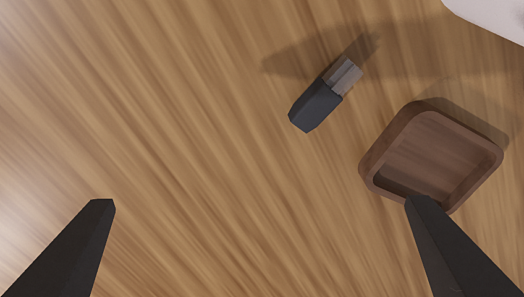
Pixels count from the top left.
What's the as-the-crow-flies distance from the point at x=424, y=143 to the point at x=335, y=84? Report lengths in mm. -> ~71 mm
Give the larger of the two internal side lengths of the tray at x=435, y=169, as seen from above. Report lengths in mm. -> ~61 mm
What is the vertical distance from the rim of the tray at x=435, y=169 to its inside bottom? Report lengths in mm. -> ~8 mm
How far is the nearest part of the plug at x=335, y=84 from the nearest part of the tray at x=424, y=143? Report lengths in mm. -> ~36 mm
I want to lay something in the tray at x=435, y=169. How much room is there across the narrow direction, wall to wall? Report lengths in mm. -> ~46 mm
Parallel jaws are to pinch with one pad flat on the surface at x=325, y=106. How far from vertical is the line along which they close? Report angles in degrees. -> ~0 deg
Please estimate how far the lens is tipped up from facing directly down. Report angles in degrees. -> ~33 deg
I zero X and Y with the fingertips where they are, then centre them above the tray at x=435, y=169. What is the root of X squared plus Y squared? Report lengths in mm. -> ~118 mm
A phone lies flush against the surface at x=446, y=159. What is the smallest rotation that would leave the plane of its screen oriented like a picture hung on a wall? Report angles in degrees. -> ~90 deg
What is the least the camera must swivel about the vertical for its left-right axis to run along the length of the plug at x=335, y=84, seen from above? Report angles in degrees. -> ~50 deg
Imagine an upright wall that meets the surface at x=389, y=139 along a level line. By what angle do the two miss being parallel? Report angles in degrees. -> ~1 deg
